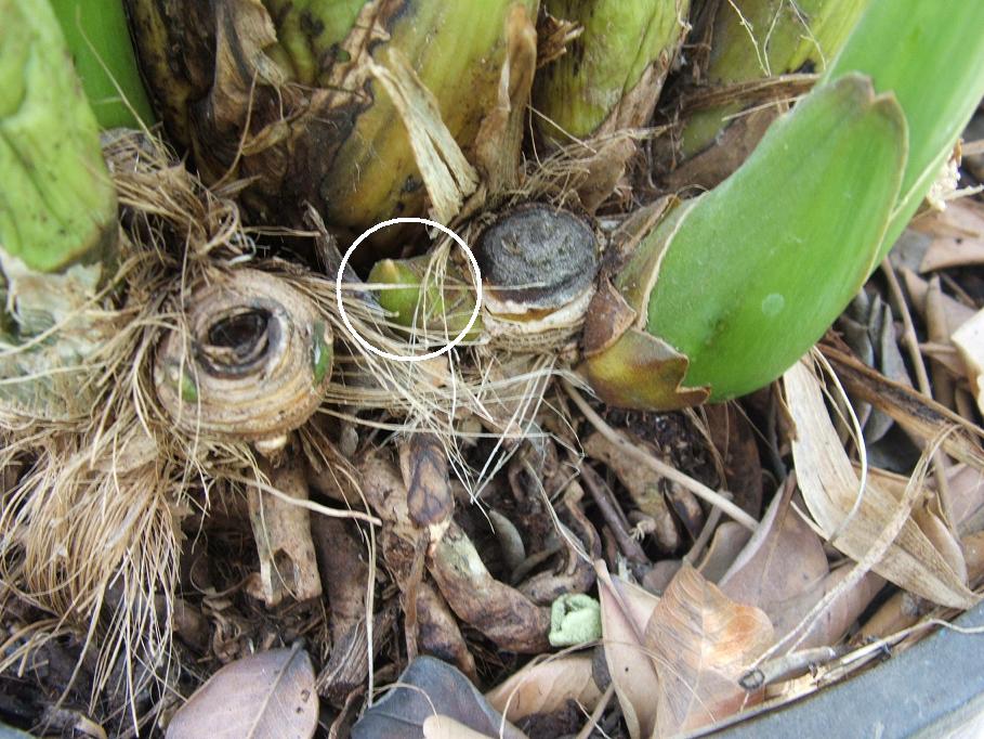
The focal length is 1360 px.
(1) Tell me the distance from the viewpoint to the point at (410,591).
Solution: 42.3 centimetres
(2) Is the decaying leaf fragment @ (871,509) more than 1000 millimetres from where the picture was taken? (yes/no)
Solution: No
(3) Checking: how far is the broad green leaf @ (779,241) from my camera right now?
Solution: 37.8 centimetres
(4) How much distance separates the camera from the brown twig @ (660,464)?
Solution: 45.6 centimetres
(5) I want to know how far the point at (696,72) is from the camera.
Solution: 47.0 centimetres
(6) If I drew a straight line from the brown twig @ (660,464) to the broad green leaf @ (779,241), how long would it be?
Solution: 10.6 centimetres
